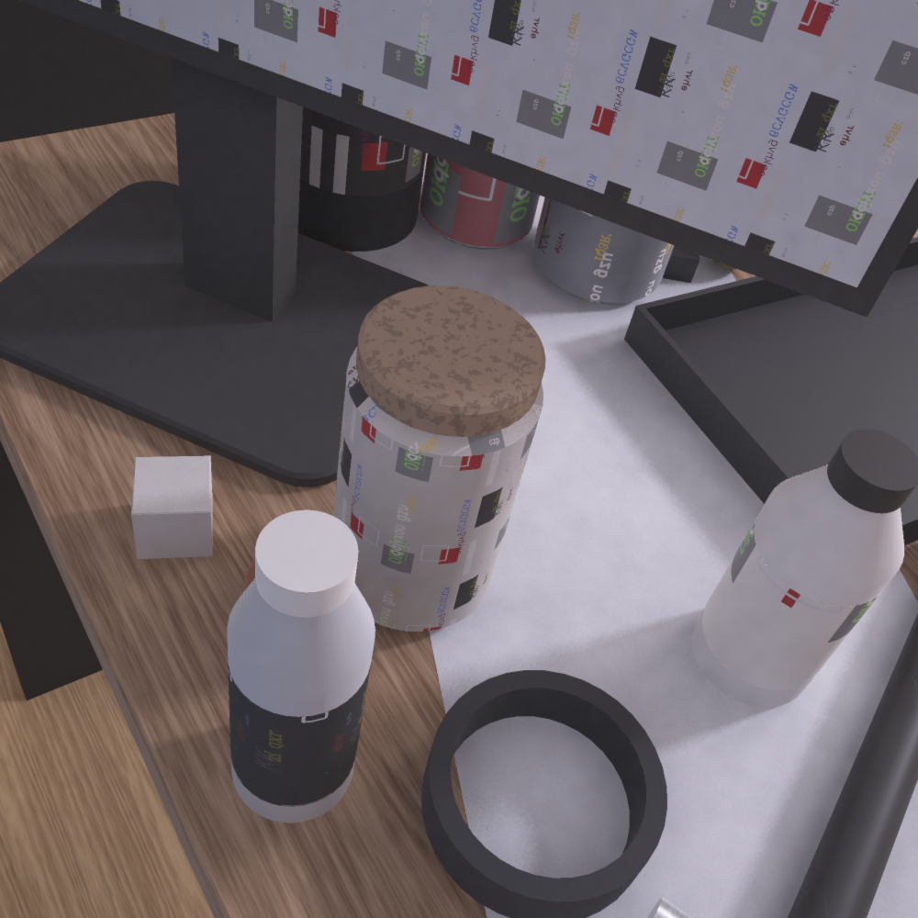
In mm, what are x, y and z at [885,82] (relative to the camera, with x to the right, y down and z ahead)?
(144, -127, 349)

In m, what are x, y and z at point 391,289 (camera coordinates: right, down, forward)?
(-0.039, -0.098, 0.595)

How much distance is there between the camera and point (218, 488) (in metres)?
0.493

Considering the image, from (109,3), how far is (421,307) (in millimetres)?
212

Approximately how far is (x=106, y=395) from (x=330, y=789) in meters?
0.237

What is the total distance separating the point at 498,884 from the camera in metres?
0.364

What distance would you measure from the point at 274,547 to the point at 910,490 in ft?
0.743

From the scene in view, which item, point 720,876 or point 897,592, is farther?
point 897,592

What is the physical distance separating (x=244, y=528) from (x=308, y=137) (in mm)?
235

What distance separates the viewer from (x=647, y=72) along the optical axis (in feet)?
1.243

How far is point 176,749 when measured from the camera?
0.405 m

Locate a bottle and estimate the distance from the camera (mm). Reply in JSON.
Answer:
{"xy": [298, 668], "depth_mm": 315}

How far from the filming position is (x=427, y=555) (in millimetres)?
408

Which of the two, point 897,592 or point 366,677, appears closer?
point 366,677

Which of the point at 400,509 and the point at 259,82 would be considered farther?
the point at 259,82

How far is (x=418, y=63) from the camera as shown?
414 mm

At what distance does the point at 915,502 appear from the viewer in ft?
1.813

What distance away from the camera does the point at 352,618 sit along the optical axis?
319mm
